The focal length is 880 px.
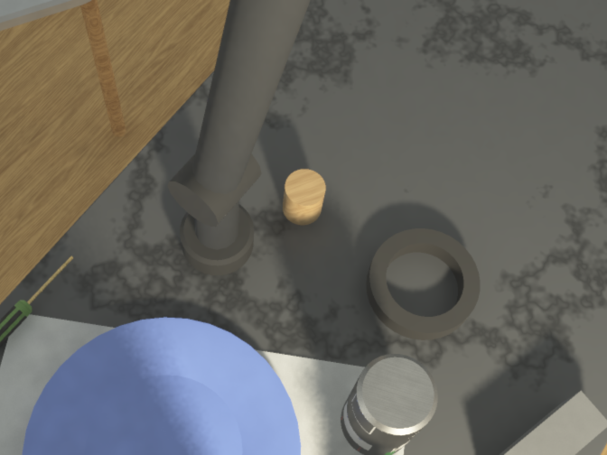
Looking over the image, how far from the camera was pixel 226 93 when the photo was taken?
55.8 cm

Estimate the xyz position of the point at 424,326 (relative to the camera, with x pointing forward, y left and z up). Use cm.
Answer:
(83.4, -11.5, -9.4)

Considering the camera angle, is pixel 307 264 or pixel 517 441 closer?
pixel 517 441

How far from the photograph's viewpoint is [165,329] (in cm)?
82.2

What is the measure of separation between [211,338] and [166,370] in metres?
0.05

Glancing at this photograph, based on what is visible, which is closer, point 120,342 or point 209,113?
point 209,113

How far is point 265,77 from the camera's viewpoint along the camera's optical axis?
0.53 meters

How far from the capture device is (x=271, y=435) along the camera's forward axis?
0.79m

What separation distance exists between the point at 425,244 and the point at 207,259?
0.22m

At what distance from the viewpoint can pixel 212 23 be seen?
189.1 cm

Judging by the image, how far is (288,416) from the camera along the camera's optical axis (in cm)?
79.7

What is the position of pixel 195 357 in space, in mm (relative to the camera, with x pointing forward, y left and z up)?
(818, 101, -121)

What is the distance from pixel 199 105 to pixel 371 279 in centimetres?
27.0

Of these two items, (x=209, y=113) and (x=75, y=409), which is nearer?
(x=209, y=113)

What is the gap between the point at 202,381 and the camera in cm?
81.5

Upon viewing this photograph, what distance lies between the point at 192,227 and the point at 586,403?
39.6cm

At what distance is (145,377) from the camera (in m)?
0.81
